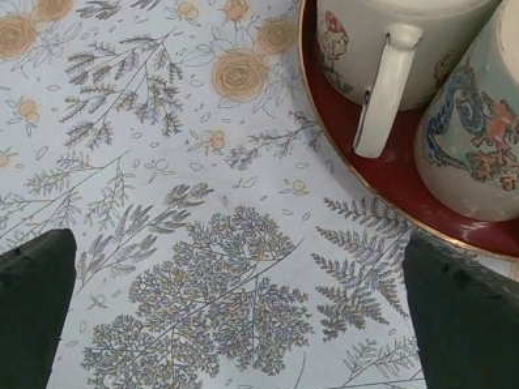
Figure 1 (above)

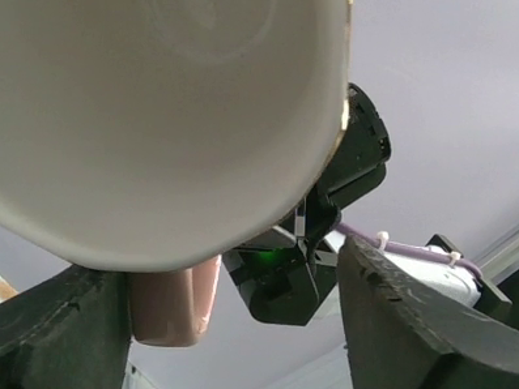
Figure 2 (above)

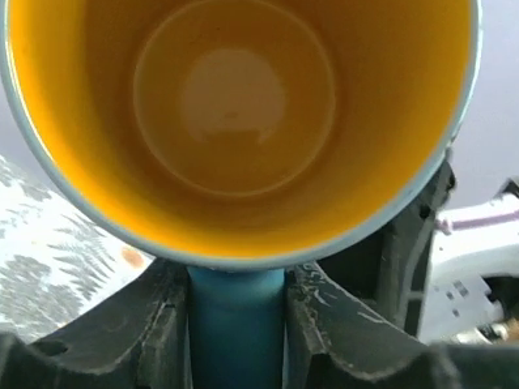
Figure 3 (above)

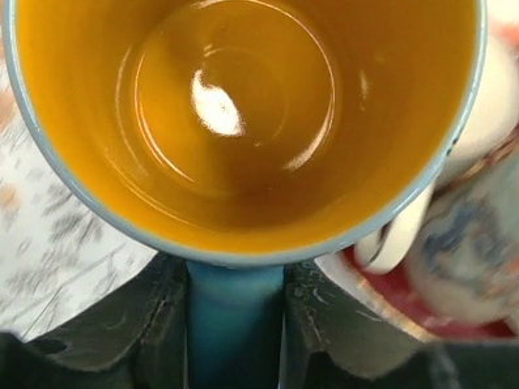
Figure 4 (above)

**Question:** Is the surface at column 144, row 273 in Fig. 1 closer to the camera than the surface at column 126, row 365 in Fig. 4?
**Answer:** No

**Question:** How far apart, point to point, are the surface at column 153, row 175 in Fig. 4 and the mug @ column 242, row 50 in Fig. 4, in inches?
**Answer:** 1.6

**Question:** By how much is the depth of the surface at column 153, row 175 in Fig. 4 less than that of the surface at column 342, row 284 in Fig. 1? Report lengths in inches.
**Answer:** 8.4

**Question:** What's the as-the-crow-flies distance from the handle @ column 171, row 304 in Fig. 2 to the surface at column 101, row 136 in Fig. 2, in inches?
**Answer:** 1.8

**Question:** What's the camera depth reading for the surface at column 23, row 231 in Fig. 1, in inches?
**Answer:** 14.8

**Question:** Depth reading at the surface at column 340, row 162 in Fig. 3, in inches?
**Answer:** 5.2

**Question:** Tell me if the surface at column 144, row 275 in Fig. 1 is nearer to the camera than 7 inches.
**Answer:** No

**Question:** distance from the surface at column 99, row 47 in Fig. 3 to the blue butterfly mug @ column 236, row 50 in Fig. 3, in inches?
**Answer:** 1.5

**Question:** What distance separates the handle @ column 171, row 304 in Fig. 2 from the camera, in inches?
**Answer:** 5.4

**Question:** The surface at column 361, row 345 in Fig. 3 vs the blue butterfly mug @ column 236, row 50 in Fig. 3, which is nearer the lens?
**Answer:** surface at column 361, row 345 in Fig. 3

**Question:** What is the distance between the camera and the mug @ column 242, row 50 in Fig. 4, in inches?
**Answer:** 5.7

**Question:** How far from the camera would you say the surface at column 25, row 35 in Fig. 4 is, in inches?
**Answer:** 3.7

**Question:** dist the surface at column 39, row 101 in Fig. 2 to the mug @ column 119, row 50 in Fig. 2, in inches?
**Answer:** 1.1

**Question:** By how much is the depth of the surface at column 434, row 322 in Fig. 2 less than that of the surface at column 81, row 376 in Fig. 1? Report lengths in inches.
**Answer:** 10.3

